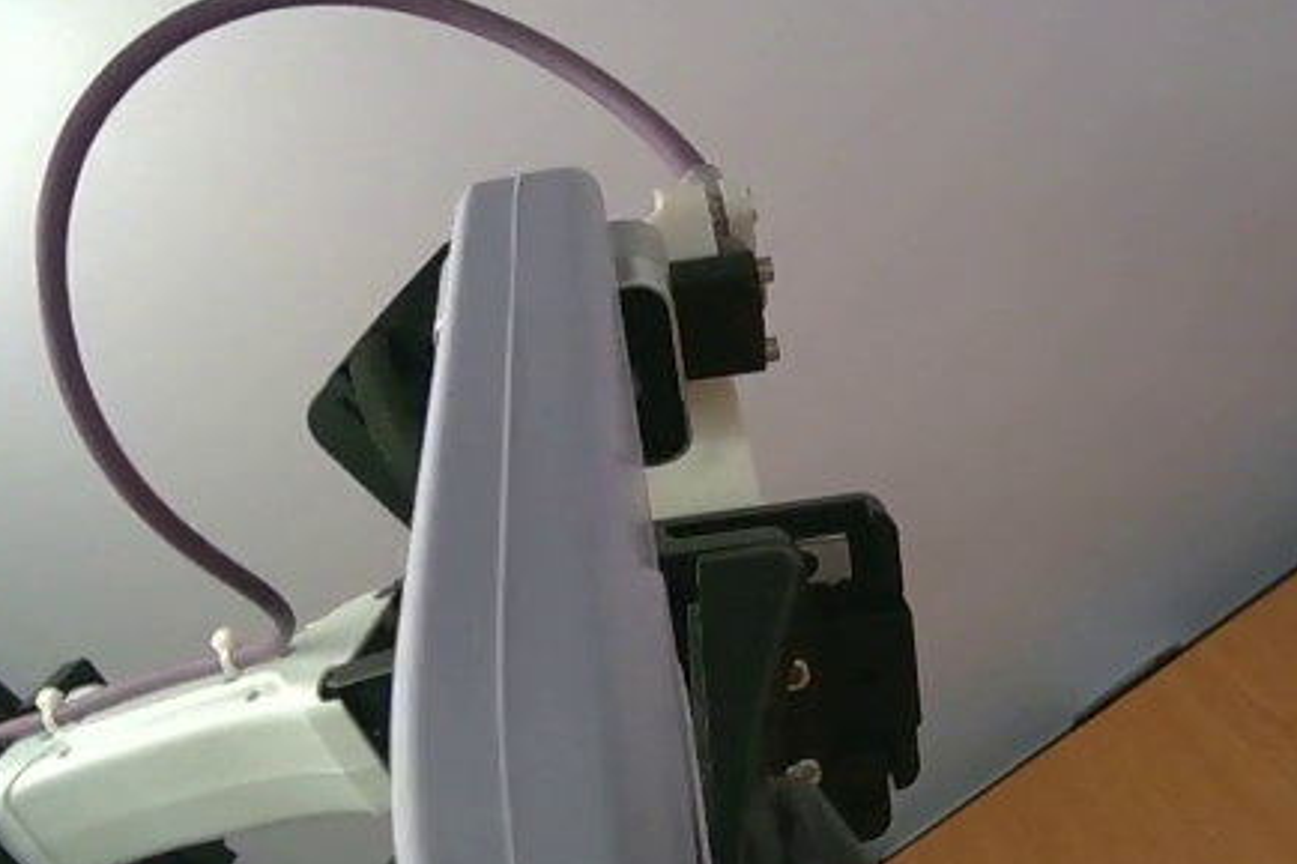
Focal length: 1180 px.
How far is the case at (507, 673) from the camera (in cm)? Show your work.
Actual size ≈ 1.7 cm
Opposite edges: (392, 689), (673, 650)
Size in pixels = √((673 - 392)² + (689 - 650)²) = 284 px
Distance = focal length × actual size / size in pixels = 1180 × 1.7 / 284 = 7.1 cm
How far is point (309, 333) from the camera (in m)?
0.70
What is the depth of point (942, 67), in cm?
67.5
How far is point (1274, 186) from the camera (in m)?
0.70
